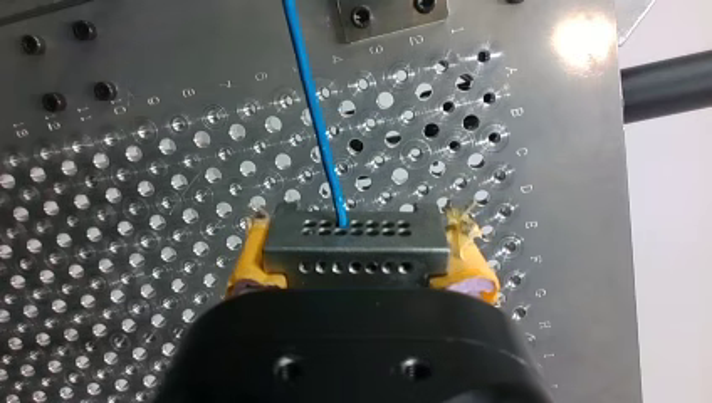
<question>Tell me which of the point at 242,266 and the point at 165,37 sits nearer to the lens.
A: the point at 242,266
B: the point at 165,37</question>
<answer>A</answer>
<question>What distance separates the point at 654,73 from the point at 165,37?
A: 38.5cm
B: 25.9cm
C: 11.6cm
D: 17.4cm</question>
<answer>B</answer>
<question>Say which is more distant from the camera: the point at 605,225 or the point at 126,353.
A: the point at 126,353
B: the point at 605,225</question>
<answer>A</answer>
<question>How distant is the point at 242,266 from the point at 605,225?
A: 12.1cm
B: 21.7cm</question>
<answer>B</answer>
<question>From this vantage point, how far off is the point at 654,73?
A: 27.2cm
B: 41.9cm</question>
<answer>A</answer>
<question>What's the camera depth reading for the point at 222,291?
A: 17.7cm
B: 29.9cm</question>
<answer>B</answer>
